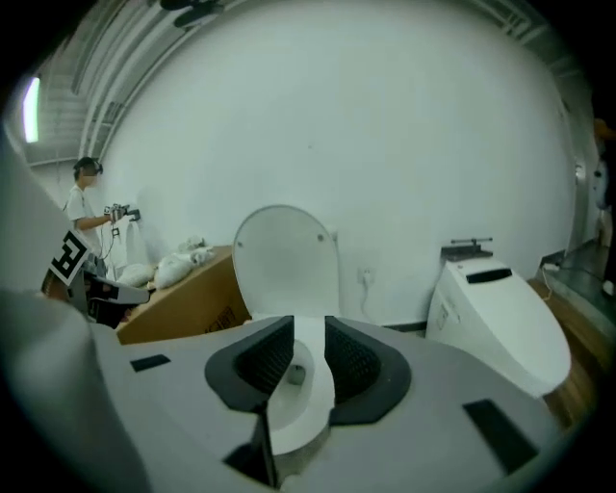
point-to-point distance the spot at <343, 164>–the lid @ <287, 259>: 43.1 cm
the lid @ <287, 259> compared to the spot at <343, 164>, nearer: the lid @ <287, 259>
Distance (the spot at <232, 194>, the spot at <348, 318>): 91.2 cm
